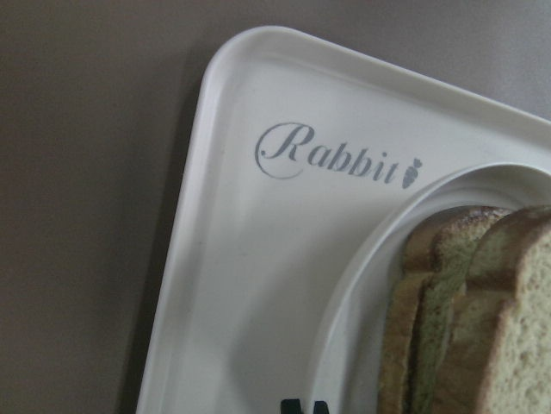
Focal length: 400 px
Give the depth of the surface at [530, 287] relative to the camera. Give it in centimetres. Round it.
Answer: Somewhere near 13 centimetres.
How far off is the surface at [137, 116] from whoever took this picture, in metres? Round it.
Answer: The camera is 0.17 metres from the surface at [137, 116].
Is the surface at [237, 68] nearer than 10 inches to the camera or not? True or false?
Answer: True.
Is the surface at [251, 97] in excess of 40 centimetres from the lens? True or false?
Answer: False.
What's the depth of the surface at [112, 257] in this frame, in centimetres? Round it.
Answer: It's roughly 16 centimetres from the lens.
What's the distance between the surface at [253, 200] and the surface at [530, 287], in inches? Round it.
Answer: I get 4 inches.
